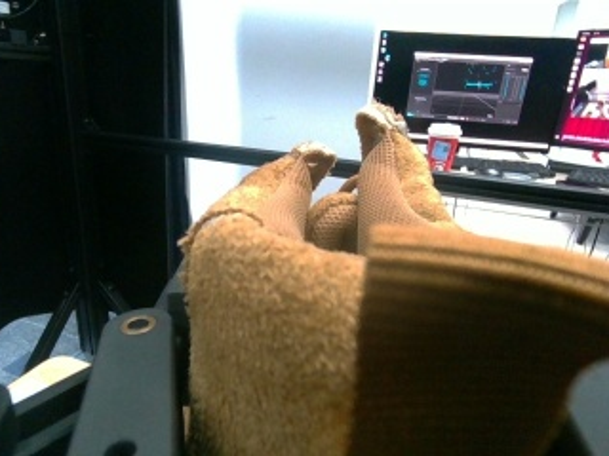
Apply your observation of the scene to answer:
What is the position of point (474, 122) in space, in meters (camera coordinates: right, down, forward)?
(0.575, -0.358, 1.429)

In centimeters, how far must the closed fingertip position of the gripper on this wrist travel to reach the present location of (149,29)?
126.0

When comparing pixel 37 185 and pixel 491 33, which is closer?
pixel 37 185

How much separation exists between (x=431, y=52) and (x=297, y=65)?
448 millimetres

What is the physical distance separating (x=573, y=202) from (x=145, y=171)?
1.13 m

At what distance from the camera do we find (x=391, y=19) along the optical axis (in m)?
1.37

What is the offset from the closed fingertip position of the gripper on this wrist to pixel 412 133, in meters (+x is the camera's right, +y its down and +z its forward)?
(0.370, -0.335, 1.352)

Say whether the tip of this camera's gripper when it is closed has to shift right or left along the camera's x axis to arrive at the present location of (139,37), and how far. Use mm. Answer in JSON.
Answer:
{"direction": "left", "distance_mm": 475}

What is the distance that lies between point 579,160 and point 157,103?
1.36 m

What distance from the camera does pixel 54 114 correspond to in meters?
1.18

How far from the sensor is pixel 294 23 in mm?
1423

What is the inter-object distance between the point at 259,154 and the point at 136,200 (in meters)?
0.53

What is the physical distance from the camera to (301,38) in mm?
1435

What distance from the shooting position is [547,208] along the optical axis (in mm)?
852

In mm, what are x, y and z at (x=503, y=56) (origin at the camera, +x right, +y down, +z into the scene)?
(636, -552, 1353)

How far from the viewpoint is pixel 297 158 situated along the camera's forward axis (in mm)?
99

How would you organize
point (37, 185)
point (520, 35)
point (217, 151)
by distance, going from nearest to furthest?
1. point (217, 151)
2. point (37, 185)
3. point (520, 35)

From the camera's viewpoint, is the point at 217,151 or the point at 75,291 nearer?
the point at 217,151

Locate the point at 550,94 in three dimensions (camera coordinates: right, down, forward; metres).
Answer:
(0.792, -0.433, 1.368)

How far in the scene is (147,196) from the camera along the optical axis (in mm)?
1315

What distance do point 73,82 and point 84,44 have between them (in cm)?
12.4

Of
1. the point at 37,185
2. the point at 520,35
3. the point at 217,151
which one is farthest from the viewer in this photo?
the point at 520,35

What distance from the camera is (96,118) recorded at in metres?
1.25

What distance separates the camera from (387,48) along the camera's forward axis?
1387 mm

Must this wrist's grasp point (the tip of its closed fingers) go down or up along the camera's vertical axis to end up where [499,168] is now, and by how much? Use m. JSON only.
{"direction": "up", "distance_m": 0.189}

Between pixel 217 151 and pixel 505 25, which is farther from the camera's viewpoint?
pixel 505 25

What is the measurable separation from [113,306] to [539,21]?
65.43 inches
